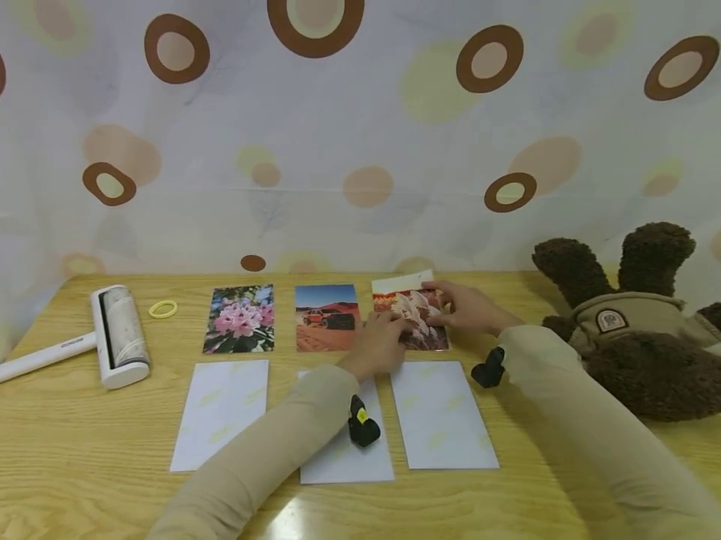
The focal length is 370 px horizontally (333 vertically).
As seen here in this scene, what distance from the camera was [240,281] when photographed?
2.110 feet

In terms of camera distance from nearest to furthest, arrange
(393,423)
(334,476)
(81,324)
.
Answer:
(334,476), (393,423), (81,324)

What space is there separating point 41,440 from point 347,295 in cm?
45.5

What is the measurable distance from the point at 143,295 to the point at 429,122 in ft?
1.751

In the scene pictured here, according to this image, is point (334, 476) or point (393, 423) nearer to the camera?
point (334, 476)

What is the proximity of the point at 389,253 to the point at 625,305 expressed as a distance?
33.0 cm

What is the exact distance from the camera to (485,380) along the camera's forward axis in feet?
1.600

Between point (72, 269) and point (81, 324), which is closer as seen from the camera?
point (81, 324)

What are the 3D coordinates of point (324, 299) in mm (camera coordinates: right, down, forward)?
(-62, 55, 616)

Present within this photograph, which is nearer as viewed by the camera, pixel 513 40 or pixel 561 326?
pixel 513 40

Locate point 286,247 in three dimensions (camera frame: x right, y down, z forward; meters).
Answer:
(-0.127, -0.042, 0.624)

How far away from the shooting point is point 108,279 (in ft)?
2.015

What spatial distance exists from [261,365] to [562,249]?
481mm

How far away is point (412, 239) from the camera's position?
2.096 feet

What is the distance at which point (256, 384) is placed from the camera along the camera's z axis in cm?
47.7

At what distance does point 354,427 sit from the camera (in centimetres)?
41.7

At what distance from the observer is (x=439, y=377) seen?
514mm

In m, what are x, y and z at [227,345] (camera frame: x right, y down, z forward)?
(-0.195, 0.123, 0.526)

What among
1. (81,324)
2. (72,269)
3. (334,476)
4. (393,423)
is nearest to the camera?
(334,476)

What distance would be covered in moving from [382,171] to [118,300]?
1.460ft

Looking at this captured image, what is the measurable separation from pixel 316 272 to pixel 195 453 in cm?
37.5

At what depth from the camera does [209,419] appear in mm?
433

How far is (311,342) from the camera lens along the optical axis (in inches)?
21.49
